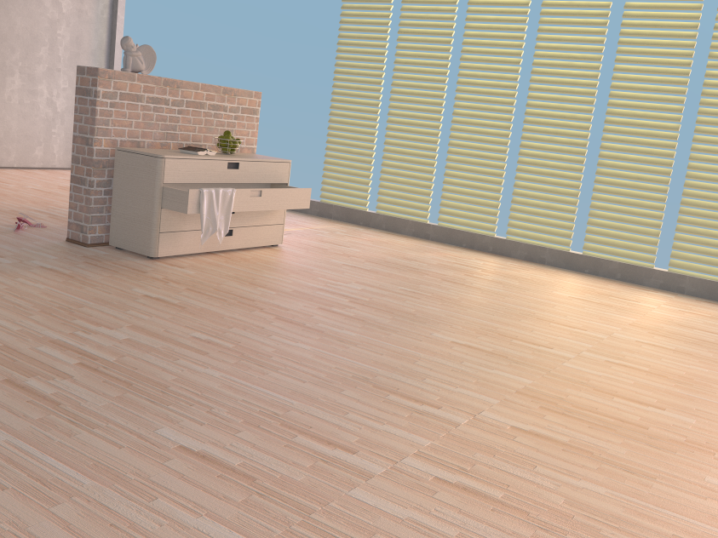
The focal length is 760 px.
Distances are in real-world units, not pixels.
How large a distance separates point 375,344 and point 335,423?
3.01ft

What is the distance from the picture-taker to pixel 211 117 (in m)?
5.14

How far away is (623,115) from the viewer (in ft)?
18.1

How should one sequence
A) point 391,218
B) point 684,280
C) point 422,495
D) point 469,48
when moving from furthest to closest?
point 391,218, point 469,48, point 684,280, point 422,495

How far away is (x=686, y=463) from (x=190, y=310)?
214 centimetres

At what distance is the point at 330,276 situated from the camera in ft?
15.0

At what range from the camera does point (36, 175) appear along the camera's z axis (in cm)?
761

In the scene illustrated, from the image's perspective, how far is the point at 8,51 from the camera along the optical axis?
7.64m

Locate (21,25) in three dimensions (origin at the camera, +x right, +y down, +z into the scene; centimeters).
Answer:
(-344, -249, 769)

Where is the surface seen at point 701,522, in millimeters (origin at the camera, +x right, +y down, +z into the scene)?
(916, 677, 2028)

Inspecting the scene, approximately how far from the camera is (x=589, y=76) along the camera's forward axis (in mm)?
5637

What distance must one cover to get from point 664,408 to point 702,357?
961 millimetres

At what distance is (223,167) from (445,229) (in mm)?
2354

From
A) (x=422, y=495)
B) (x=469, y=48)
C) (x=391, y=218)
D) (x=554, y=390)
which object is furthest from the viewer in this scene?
(x=391, y=218)

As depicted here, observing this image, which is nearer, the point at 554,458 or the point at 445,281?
the point at 554,458

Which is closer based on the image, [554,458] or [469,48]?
[554,458]

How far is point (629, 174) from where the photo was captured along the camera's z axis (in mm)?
5562

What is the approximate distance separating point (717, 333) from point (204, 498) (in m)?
3.44

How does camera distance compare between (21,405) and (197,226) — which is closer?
(21,405)

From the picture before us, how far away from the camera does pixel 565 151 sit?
579 cm

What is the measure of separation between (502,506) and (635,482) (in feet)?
1.64

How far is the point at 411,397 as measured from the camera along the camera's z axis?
2.69 metres

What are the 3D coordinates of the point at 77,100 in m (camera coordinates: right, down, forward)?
(-1.67, -1.00, 4.47)
